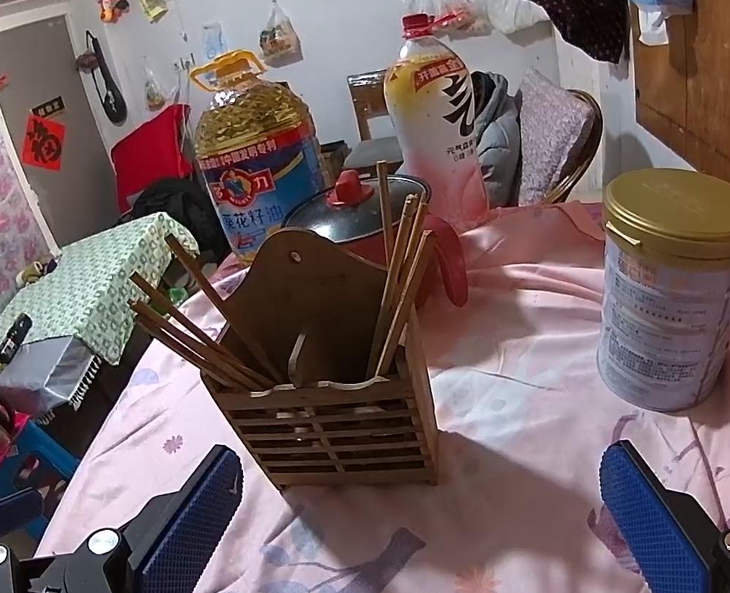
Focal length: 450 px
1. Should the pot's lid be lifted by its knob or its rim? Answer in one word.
Knob
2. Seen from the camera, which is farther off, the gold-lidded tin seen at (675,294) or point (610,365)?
point (610,365)
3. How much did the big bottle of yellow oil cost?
I can't tell what the oil cost from this photo.
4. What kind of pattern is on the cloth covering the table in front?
The pink cloth has a scattered floral print.
